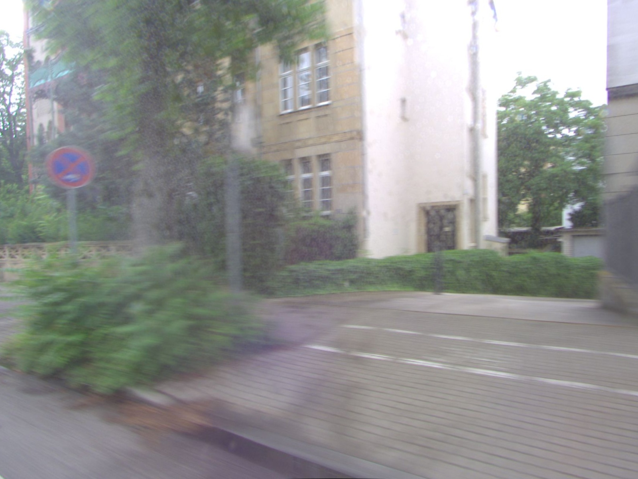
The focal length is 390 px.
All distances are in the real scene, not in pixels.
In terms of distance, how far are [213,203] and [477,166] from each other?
15.6 m

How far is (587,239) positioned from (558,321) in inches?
840

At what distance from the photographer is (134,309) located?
4.47m

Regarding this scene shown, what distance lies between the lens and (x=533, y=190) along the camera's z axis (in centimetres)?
3007

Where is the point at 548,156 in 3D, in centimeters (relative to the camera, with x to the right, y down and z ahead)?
(1558, -543, 2608)

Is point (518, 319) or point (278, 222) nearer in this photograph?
point (518, 319)

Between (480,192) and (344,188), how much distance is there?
9.19 meters

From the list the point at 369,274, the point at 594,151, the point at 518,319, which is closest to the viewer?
the point at 518,319

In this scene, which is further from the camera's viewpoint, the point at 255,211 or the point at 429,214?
the point at 429,214

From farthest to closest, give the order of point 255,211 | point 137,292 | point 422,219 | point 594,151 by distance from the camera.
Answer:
point 594,151, point 422,219, point 255,211, point 137,292

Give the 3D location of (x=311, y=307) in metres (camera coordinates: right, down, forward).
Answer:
(-0.14, 1.30, 7.86)

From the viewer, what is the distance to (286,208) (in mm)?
9501

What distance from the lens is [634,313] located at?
19.4 feet

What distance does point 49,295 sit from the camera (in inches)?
204

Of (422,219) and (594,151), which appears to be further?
(594,151)

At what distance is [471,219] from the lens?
20.0 m

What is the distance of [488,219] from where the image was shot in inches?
852

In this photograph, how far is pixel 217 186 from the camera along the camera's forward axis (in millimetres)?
8774

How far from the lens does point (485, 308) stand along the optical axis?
7.41m

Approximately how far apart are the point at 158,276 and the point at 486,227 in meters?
19.3

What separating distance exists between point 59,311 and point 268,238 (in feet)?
14.7

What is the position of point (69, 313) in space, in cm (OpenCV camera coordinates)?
(-308, 88, 495)

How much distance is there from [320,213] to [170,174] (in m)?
8.82
